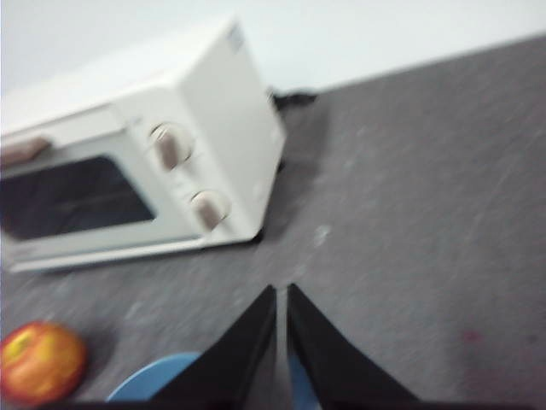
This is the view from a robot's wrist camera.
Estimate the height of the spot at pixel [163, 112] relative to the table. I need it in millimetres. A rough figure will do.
It's 180 millimetres up.
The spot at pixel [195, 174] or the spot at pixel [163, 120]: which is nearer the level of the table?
It's the spot at pixel [195, 174].
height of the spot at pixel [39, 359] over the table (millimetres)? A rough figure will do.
Its height is 51 millimetres.
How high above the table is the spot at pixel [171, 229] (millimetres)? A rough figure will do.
It's 53 millimetres up.
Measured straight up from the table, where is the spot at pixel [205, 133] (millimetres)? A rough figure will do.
Its height is 151 millimetres.
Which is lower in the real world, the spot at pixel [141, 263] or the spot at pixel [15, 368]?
It's the spot at pixel [141, 263].
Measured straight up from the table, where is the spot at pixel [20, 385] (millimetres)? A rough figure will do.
Its height is 44 millimetres.
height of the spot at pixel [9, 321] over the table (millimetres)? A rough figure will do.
Its height is 0 millimetres.
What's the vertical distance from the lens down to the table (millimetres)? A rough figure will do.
The camera is at 272 millimetres.
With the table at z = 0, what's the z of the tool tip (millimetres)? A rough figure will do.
The tips are 179 millimetres up.
